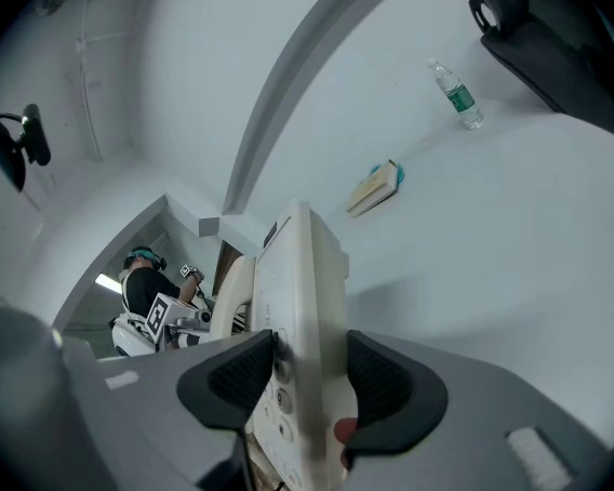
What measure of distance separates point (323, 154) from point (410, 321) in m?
0.943

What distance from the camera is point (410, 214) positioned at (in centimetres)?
36.0

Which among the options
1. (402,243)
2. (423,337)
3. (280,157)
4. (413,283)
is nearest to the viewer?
(423,337)

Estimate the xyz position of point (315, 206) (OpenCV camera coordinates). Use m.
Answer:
(0.058, -0.285, 1.162)

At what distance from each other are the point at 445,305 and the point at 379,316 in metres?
0.114

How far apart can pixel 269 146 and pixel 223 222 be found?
0.908m

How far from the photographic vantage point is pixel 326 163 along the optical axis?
919 mm

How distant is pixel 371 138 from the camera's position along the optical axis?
72.2 centimetres

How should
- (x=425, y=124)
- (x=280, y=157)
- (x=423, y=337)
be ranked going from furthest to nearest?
(x=280, y=157) → (x=425, y=124) → (x=423, y=337)

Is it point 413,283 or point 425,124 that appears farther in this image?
point 425,124

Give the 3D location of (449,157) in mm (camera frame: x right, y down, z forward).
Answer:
(391, -252, 337)

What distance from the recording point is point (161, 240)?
9.114 feet

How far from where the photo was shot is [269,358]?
0.294ft

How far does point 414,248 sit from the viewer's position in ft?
0.938

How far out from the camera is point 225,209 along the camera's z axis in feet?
4.869

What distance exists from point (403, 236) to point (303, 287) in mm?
331

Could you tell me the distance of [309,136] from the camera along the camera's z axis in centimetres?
85.1

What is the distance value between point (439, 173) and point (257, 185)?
122.2cm

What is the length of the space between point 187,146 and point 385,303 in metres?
1.666

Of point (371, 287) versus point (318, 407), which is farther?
point (371, 287)

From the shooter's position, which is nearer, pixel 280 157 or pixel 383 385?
pixel 383 385

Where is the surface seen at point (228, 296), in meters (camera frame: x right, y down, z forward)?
(-0.069, 0.045, 0.132)

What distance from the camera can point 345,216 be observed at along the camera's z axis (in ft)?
2.531
